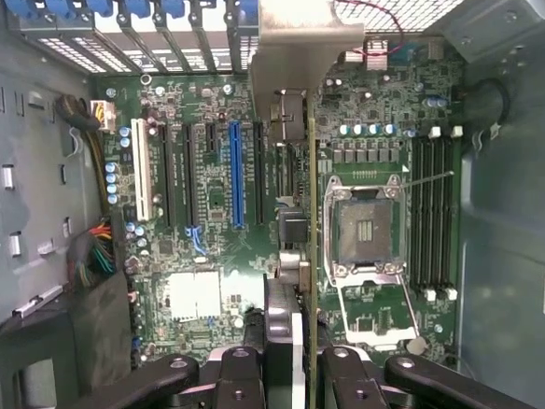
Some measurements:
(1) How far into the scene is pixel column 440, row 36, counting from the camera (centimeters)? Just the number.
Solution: 29.3
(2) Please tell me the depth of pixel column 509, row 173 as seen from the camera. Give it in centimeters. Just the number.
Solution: 28.1
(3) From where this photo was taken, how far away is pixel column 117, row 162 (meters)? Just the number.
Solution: 0.317
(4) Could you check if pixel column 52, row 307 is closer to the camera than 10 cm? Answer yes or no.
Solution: No.
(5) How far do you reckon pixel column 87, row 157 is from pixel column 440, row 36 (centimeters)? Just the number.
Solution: 30.2
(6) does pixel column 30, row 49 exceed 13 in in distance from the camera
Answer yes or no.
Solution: No.
